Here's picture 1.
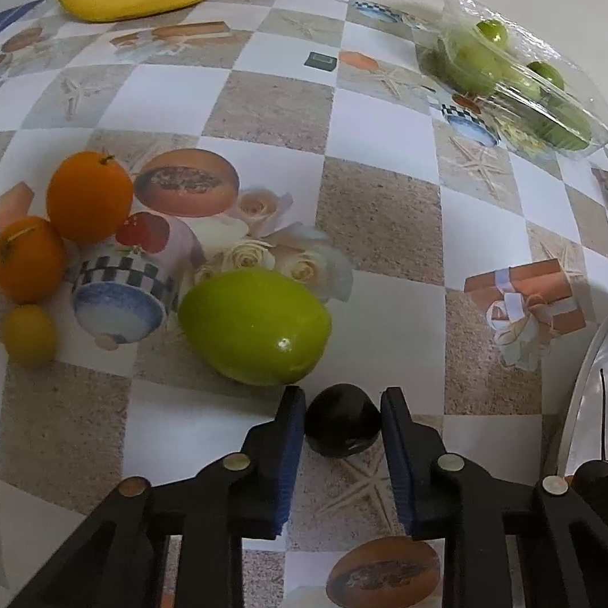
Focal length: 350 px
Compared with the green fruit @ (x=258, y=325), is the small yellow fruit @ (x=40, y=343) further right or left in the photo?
left
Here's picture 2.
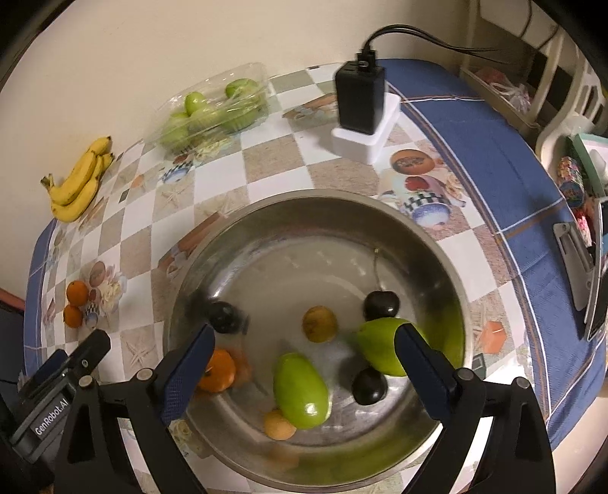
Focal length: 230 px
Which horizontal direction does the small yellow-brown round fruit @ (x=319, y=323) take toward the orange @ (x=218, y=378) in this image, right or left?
left
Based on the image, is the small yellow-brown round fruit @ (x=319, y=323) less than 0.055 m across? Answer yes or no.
yes
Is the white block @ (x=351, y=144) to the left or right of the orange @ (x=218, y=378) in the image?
right
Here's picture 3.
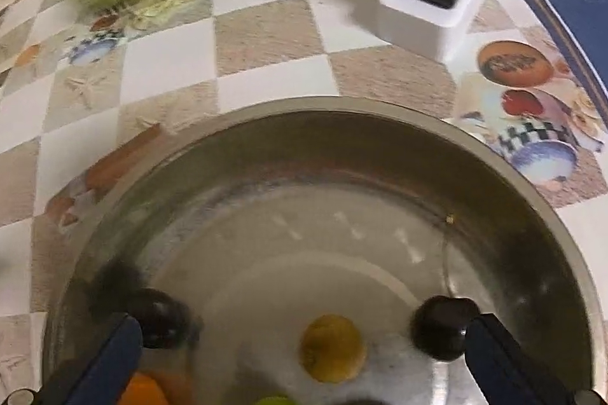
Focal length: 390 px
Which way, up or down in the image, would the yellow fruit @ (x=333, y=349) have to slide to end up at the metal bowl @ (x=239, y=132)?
up
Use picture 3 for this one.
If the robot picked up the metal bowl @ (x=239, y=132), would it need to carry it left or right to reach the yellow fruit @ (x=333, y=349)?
right
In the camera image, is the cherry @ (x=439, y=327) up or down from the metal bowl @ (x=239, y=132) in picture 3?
down
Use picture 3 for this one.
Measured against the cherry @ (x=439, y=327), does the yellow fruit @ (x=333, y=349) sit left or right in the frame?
left
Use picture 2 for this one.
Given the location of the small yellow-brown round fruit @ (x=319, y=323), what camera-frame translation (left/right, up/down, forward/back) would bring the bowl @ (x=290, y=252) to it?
right: 0.023 m, down: 0.050 m, back: 0.044 m
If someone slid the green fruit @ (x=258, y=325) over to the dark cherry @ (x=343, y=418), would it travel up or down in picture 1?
down
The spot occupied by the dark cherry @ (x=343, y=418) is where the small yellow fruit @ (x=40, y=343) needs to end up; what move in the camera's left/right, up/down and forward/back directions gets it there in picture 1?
right: 0.115 m, down: 0.024 m, forward: 0.018 m
